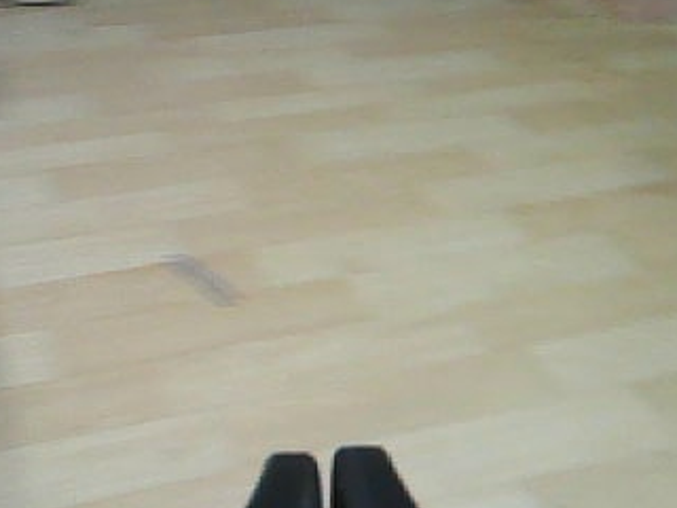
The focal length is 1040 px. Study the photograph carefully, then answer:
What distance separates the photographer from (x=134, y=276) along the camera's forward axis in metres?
1.721

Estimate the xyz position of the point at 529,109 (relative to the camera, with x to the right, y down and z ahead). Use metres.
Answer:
(0.423, -0.320, 2.322)

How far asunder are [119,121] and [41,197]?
13.20 inches

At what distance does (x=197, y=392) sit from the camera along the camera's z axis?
4.883 feet

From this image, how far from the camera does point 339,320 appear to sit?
5.416 feet

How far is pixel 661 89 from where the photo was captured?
7.950ft

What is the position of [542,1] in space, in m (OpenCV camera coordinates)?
(0.557, -0.691, 2.879)

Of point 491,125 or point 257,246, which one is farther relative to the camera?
point 491,125

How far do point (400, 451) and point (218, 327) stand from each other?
370 millimetres

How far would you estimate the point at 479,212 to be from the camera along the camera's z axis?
194.4cm

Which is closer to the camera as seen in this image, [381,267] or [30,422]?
[30,422]

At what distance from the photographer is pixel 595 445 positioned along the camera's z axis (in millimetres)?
1452

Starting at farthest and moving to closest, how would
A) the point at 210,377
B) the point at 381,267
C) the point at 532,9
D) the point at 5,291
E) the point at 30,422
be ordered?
the point at 532,9, the point at 381,267, the point at 5,291, the point at 210,377, the point at 30,422

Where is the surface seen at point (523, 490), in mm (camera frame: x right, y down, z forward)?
(242, 309, 1374)

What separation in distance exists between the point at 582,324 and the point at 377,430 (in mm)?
429

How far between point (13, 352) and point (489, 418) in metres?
0.700

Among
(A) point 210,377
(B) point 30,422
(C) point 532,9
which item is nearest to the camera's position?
(B) point 30,422

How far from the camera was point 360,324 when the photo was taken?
64.70 inches

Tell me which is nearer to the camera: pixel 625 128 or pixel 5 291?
pixel 5 291

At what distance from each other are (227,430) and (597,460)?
504 mm

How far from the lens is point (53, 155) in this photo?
204.6 cm

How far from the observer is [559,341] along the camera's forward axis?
1.636 meters

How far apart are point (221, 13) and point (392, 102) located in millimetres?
650
